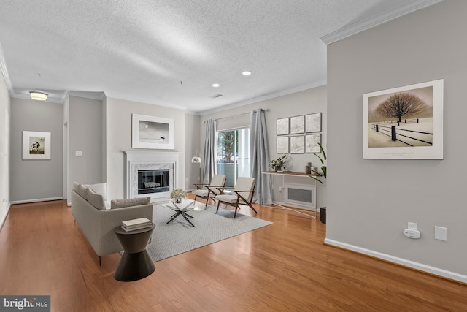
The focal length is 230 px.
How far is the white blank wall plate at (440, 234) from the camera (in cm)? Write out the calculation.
Endpoints: (440, 226), (440, 240)
True span ~ 14.6 cm
Apparent span = 240 - 226 = 14 px
Depth = focal length * true span / apparent span = 230 * 14.6 / 14 = 239.9 cm
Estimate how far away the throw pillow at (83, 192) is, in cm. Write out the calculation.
Endpoints: (80, 184), (86, 200)
True span ~ 24.9 cm
Apparent span = sqrt((86 - 80)**2 + (200 - 184)**2) = 17 px
Depth = focal length * true span / apparent span = 230 * 24.9 / 17 = 336.9 cm
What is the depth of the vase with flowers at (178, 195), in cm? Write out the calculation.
Endpoints: (170, 196), (186, 196)
True span ~ 30.0 cm
Apparent span = 186 - 170 = 16 px
Depth = focal length * true span / apparent span = 230 * 30.0 / 16 = 431.2 cm
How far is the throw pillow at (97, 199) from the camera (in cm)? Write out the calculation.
Endpoints: (88, 188), (105, 209)
True span ~ 31.8 cm
Apparent span = sqrt((105 - 88)**2 + (209 - 188)**2) = 27 px
Depth = focal length * true span / apparent span = 230 * 31.8 / 27 = 270.9 cm
